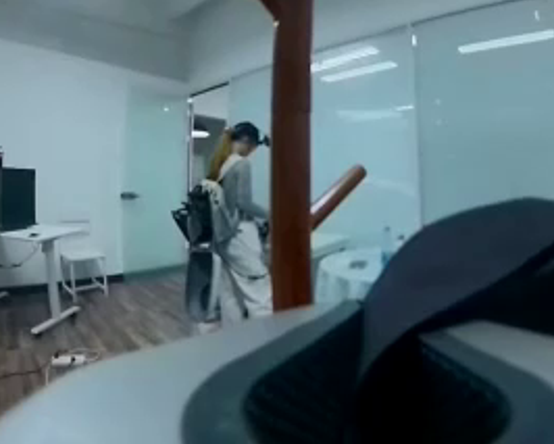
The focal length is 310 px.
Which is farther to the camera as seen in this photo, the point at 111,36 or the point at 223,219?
the point at 111,36

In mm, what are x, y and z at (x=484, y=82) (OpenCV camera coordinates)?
(1393, -925, 1675)

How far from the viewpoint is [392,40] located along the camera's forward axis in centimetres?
211.1

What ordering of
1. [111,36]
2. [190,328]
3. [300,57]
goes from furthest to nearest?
[111,36] > [190,328] > [300,57]

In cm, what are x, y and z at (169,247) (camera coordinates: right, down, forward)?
(-146.0, 36.0, 441.9)

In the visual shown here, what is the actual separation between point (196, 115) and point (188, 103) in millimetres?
227

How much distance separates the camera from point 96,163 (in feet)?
11.989

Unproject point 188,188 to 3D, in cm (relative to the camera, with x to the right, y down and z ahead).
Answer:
(-126.0, -44.6, 452.8)

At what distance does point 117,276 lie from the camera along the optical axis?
155.63 inches

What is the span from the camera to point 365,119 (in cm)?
238.2

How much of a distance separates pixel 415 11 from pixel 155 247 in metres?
4.066

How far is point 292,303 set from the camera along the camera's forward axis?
245mm

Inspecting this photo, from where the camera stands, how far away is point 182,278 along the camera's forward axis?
4.282 meters

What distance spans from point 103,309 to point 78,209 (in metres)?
1.191

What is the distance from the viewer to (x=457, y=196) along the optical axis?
1.933 meters

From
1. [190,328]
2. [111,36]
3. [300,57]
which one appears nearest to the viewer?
[300,57]

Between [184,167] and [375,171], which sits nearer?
[375,171]

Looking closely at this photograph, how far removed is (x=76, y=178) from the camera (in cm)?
351.2

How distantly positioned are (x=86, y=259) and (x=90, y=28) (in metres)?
2.693

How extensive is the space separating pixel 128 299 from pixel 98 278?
58.5 centimetres

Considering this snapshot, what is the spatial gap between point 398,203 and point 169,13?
13.157 ft

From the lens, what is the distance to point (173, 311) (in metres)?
3.224
